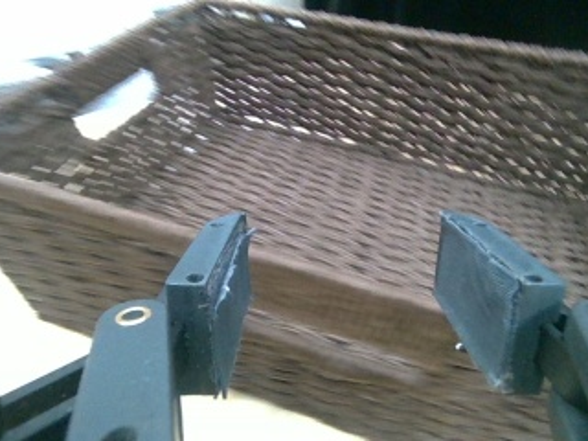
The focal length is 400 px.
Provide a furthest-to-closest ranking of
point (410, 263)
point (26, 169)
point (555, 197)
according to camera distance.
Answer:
point (555, 197)
point (410, 263)
point (26, 169)

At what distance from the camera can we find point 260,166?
0.356m

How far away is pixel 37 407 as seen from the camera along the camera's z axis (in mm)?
63

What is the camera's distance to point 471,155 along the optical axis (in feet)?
1.171

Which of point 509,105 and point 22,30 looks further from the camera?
point 22,30

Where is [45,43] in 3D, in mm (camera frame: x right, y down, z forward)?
(-812, -579, 1307)

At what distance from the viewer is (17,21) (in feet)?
4.090

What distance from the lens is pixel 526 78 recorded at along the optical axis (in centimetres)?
31.1

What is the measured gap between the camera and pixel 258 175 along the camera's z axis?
0.347 meters

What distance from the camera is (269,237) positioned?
0.960 ft

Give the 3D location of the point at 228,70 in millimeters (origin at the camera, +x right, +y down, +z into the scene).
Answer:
(-64, -147, 391)

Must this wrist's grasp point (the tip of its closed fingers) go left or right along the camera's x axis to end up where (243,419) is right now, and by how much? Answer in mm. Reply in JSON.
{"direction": "left", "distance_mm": 38}

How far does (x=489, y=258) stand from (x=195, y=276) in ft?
0.192

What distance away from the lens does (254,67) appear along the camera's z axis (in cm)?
38.1

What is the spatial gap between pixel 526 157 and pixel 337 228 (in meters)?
0.185

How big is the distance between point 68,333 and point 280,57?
0.281 metres

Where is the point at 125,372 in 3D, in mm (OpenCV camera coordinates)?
(-23, 21, 56)

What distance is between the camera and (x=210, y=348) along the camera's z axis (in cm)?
7.3

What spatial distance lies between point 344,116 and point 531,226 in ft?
0.616

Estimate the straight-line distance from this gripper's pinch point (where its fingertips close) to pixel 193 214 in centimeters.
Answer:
21.4

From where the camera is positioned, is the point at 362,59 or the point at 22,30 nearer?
the point at 362,59

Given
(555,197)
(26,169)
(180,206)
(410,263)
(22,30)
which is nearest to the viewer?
(26,169)

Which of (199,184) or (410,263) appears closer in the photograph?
(410,263)

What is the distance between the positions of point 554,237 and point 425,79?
0.165 metres

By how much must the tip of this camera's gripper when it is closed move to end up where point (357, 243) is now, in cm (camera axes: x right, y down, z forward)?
(3.5, 0.9, 18.0)

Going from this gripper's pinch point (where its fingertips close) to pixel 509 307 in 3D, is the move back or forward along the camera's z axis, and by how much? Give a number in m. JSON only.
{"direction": "back", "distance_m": 0.041}

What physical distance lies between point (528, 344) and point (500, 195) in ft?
1.009
